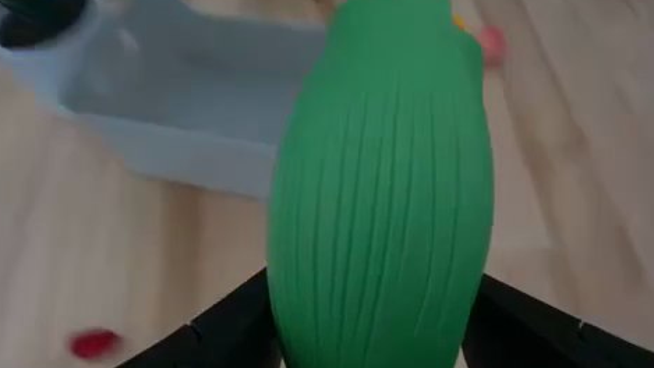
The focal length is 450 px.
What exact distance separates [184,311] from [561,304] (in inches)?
9.87

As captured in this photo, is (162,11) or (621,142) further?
(162,11)

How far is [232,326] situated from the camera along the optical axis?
0.073 meters

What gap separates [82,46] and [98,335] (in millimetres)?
221

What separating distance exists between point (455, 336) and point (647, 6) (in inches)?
19.16

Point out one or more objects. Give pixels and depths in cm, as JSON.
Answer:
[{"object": "green ribbed toy vegetable", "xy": [382, 223], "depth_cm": 7.2}]

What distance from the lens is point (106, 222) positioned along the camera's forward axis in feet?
1.149

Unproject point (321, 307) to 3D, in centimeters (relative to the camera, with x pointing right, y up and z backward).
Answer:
(-0.1, -2.1, -7.5)

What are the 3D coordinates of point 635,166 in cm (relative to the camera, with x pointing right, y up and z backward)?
(23.1, 1.3, -33.6)

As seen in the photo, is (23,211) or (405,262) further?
(23,211)

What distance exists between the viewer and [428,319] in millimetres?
74

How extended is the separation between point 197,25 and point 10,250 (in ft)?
0.777

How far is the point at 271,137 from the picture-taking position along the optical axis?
14.84 inches

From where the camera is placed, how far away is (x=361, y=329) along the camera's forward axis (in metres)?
0.074

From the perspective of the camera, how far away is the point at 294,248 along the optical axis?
7.6 cm

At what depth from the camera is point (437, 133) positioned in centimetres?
7.4

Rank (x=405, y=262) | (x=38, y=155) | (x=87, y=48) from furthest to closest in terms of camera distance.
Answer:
(x=38, y=155) → (x=87, y=48) → (x=405, y=262)

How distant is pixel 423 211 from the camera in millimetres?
71
